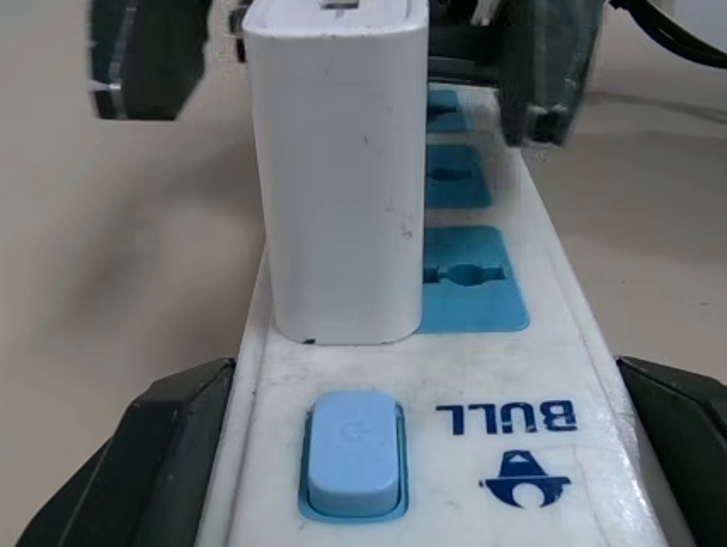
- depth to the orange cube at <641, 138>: not visible
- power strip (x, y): <494, 426>
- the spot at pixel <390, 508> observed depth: 7.3 cm
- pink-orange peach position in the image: no pink-orange peach in view
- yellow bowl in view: false
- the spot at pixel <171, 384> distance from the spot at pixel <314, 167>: 3.2 cm
